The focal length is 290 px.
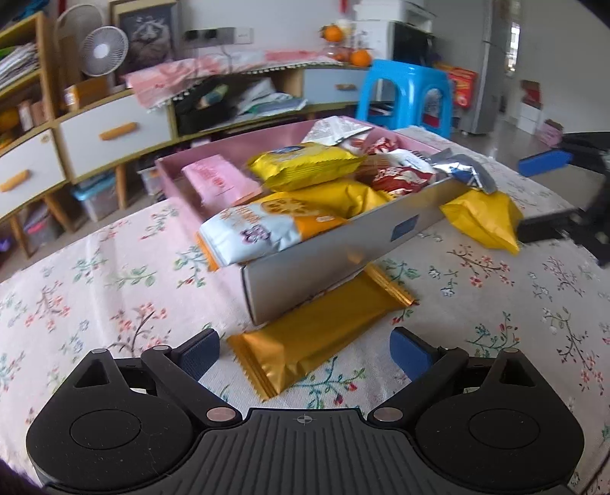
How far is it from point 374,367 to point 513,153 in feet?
7.815

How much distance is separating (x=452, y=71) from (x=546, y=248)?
182.7cm

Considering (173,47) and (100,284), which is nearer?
(100,284)

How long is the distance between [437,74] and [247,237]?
1191 mm

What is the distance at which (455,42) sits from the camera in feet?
4.302

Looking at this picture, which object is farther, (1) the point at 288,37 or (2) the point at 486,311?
(1) the point at 288,37

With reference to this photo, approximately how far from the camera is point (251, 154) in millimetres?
298

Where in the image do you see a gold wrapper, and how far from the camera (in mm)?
(317, 335), 148 mm

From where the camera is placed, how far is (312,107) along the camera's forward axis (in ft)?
3.524

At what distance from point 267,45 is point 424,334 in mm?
1391

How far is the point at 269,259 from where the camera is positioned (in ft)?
0.426

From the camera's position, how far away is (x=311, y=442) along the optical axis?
0.051 m

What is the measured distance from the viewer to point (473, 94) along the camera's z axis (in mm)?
1441

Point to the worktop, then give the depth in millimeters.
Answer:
[95,297], 170 millimeters

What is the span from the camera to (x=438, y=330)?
15.5cm

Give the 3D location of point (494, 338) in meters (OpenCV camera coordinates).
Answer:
(0.118, 0.047, 0.145)

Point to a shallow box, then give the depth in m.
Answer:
(336, 248), 0.157 m

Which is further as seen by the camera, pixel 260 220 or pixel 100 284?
pixel 100 284

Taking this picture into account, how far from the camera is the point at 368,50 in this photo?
1138mm

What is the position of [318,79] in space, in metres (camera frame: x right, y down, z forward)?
(0.054, -0.770, 1.009)
